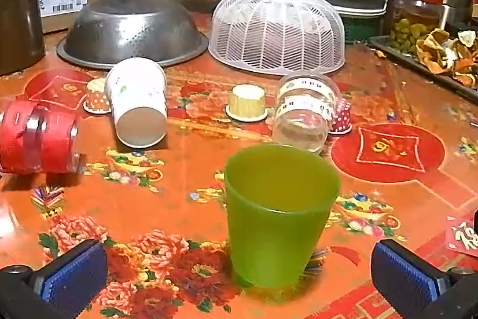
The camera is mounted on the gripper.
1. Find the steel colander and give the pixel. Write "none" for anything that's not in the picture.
column 135, row 30
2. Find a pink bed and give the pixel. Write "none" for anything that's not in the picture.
none
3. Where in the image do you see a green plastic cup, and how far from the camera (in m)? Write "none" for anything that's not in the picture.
column 277, row 215, 0.241 meters
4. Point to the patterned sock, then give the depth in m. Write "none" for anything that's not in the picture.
none
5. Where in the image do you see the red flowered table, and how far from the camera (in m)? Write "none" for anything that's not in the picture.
column 401, row 198, 0.397 meters
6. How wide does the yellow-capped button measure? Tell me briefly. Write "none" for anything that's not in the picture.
none
